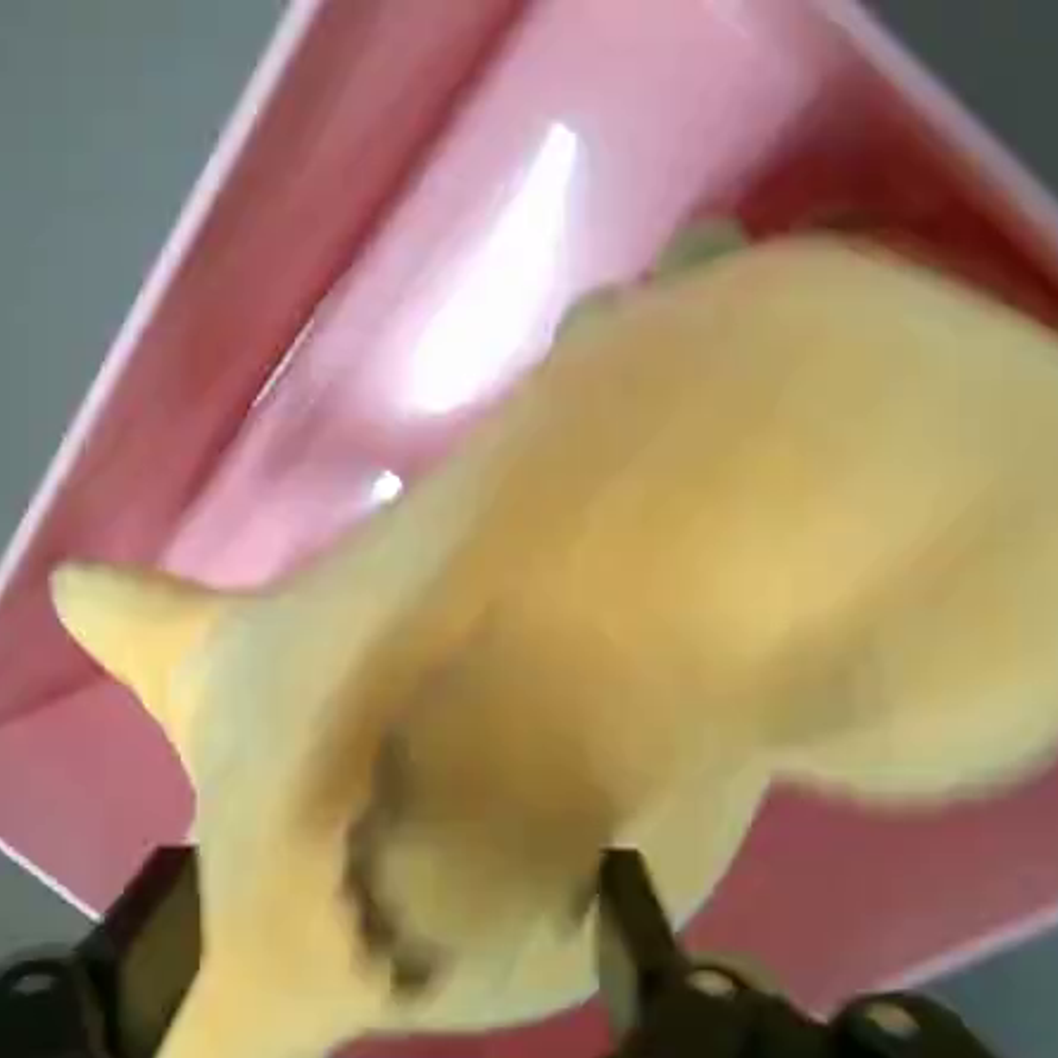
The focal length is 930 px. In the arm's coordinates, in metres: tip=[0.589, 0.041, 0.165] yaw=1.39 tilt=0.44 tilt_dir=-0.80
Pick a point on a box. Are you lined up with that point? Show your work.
Box: pixel (433, 172)
Spot straight below the gripper: (402, 882)
Gap right in the picture ≈ -0.042 m, after correcting for the viewing angle (in raw pixels, the point is right of the landing spot)
Gap up in the picture ≈ 0.101 m
Picture right, in the arm's axes = (cos(yaw), sin(yaw)) = (cos(1.39), sin(1.39)) = (0.180, 0.984)
Picture up, in the arm's axes = (-sin(yaw), cos(yaw)) = (-0.984, 0.180)
Move = gap right * picture right + gap up * picture up = -0.042 * (0.180, 0.984) + 0.101 * (-0.984, 0.180) = (-0.107, -0.023) m
Target = tip + move = (0.589, 0.041) + (-0.107, -0.023) = (0.482, 0.018) m
Length of the move = sqrt((-0.107)^2 + (-0.023)^2) = 0.109 m
Lined up (within 0.02 m)? 0.109 >= 0.02, so no
